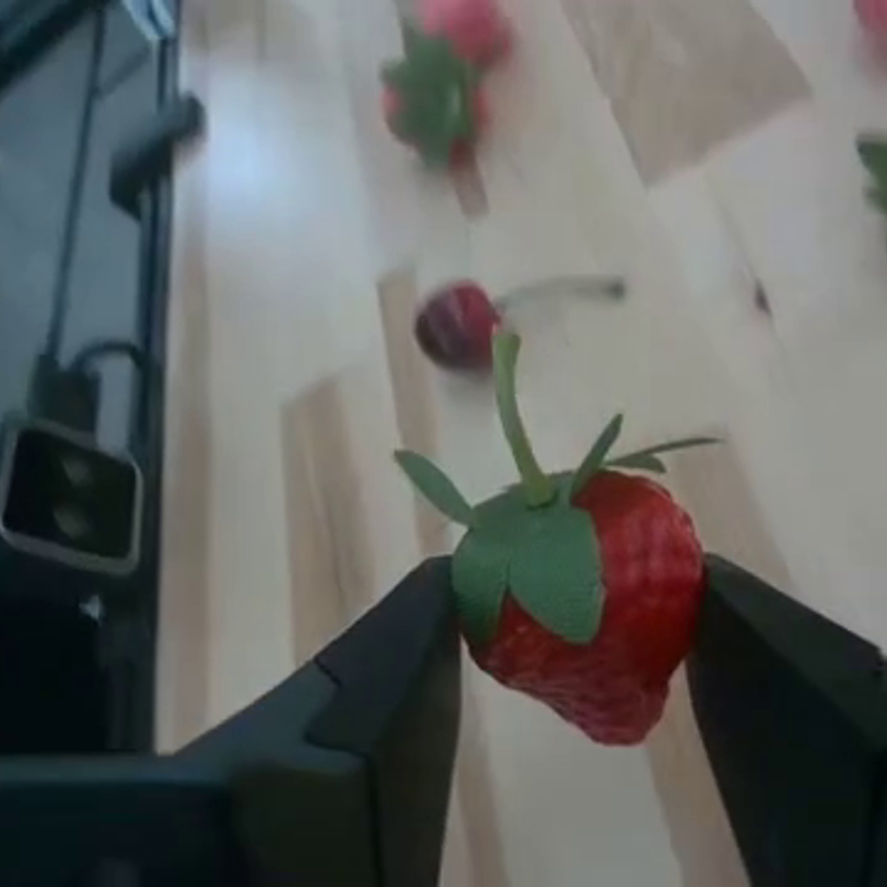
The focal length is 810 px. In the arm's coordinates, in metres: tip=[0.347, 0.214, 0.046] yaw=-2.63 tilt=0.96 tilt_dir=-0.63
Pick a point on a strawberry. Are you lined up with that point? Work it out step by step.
Strawberry: at (585, 604)
Where the gripper would land if it went straight down: (574, 584)
Gap right in the image ≈ 0.009 m
Gap up in the image ≈ -0.008 m
Image right, in the arm's axes = (cos(yaw), sin(yaw)) = (cos(-2.63), sin(-2.63)) = (-0.872, -0.490)
Image up, in the arm's axes = (-sin(yaw), cos(yaw)) = (0.490, -0.872)
Move = gap right × image right + gap up × image up = 0.009 × (-0.872, -0.490) + (-0.008) × (0.490, -0.872) = (-0.012, 0.003) m
Target = tip + move = (0.347, 0.214) + (-0.012, 0.003) = (0.335, 0.217) m
Length of the move = √((-0.012)² + 0.003²) = 0.012 m
Lined up (within 0.02 m)? 0.012 < 0.02, so yes
